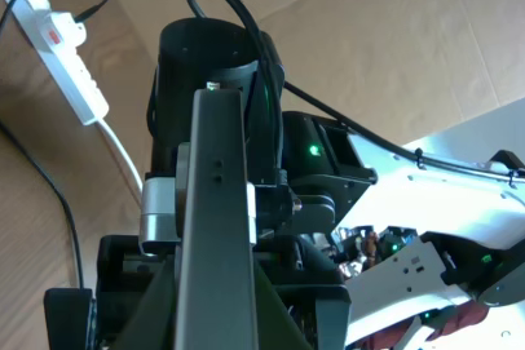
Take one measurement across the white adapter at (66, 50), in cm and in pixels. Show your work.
Actual size: about 6.5 cm
Edges: (45, 64), (86, 38)
Size in the image = sqrt((86 - 45)^2 + (64 - 38)^2) = 49 px
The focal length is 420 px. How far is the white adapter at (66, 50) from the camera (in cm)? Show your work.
Distance from the camera = focal length * actual size / size in the image = 420 * 6.5 / 49 = 55.7 cm
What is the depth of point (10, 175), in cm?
42.4
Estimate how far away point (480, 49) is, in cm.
89.0
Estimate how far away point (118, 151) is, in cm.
65.9
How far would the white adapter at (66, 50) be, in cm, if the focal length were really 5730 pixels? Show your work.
Distance from the camera = focal length * actual size / size in the image = 5730 * 6.5 / 49 = 760.1 cm
